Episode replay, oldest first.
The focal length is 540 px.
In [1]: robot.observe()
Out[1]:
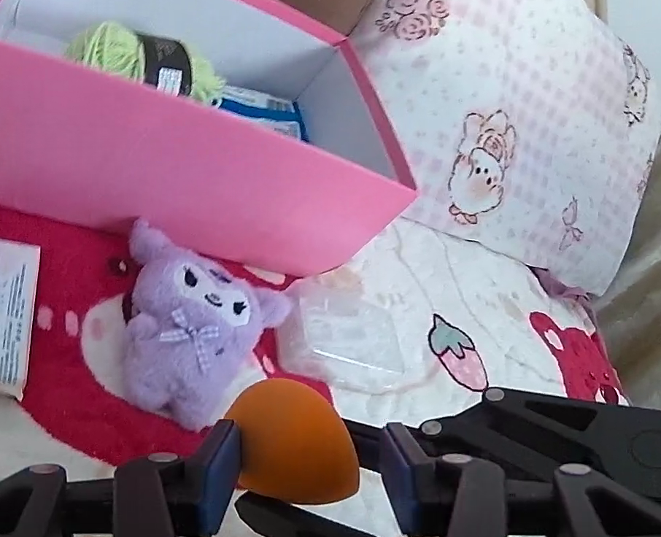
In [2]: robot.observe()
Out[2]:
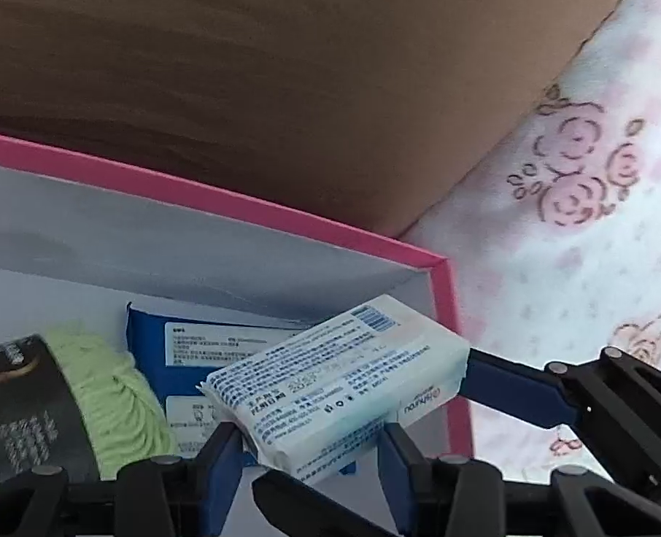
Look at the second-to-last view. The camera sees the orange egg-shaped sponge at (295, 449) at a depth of 6 inches.
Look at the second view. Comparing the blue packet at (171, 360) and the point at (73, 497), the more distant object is the blue packet at (171, 360).
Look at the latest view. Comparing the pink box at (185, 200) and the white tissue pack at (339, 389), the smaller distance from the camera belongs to the white tissue pack.
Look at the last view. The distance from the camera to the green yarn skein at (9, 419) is 6 inches.
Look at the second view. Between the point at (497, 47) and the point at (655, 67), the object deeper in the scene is the point at (655, 67).
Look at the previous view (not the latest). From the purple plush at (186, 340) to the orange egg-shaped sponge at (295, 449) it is 5 inches.
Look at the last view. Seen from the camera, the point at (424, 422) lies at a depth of 9 inches.
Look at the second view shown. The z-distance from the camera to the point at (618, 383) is 7 inches.
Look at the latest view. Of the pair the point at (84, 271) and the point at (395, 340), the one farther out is the point at (84, 271).
